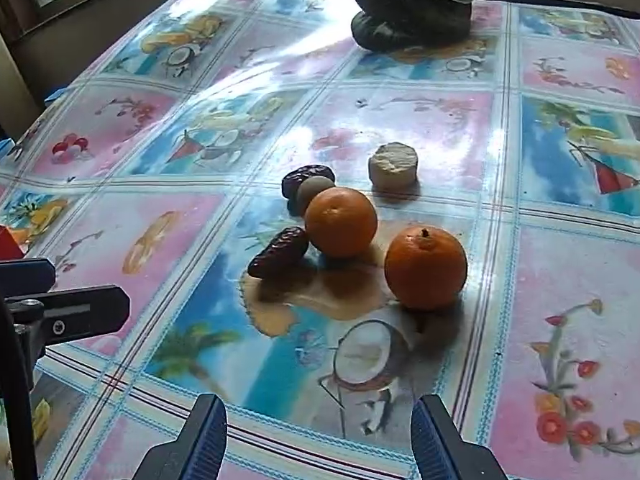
width check, the pale chunk vs 4.9 centimetres: is it wider
Answer yes or no.
Answer:
no
The pale chunk is how far from the camera, in cm?
Answer:
22.9 centimetres
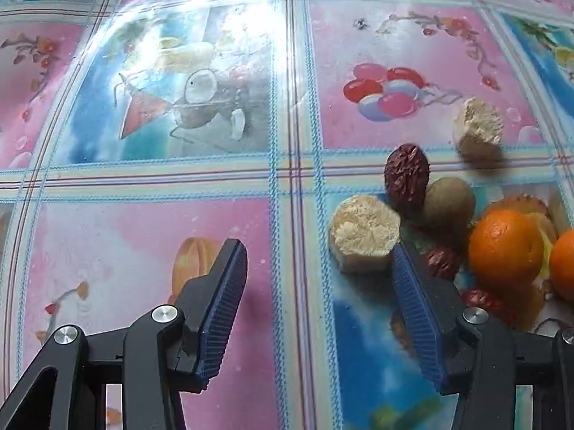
width check, the pale cut chunk vs 3.9 centimetres: is it wider
Answer yes or no.
Answer:
no
The brown kiwi-looking fruit is how far from the camera, in cm?
Answer:
12.9 centimetres
